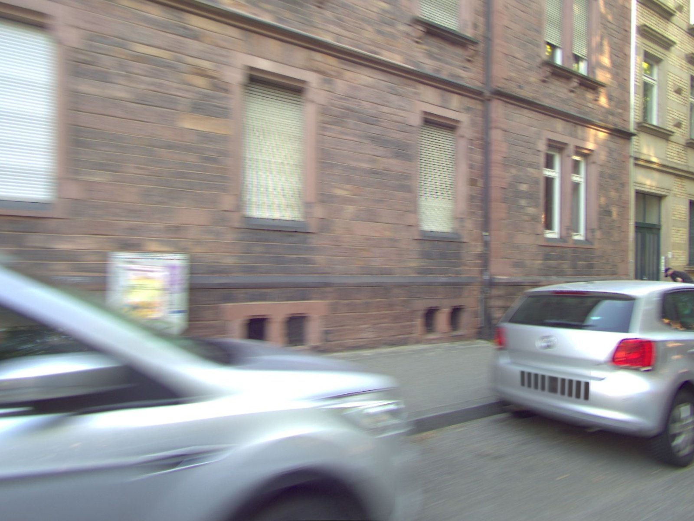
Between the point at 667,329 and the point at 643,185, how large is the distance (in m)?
10.1

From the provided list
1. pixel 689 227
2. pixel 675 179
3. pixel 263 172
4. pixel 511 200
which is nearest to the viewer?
pixel 263 172

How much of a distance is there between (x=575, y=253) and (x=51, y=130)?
9990 mm

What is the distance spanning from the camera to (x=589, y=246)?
10124 mm

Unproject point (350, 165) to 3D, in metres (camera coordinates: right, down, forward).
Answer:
(0.05, -1.47, 6.91)

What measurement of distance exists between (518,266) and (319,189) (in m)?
4.62

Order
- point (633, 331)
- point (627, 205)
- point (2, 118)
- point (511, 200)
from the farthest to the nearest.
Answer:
point (627, 205)
point (511, 200)
point (2, 118)
point (633, 331)

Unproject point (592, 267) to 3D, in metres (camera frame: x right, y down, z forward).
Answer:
(5.77, 0.15, 10.20)

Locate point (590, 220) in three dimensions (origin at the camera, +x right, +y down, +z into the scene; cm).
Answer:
(570, -90, 1017)

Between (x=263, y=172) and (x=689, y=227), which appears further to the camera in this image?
(x=689, y=227)

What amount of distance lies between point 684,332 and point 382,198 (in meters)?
4.51

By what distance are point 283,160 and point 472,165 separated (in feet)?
12.8

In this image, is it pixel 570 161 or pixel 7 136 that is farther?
pixel 570 161

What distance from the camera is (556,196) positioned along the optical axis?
9.71 metres

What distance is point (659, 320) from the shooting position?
3.62 meters

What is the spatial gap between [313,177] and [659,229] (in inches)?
443

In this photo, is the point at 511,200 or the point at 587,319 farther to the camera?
the point at 511,200

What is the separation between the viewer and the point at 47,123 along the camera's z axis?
4728 millimetres

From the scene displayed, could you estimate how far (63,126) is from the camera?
4.86 m

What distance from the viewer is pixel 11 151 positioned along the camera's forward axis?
473 centimetres

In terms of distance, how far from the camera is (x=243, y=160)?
240 inches

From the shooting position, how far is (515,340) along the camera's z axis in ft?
13.6

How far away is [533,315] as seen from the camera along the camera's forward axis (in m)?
4.10
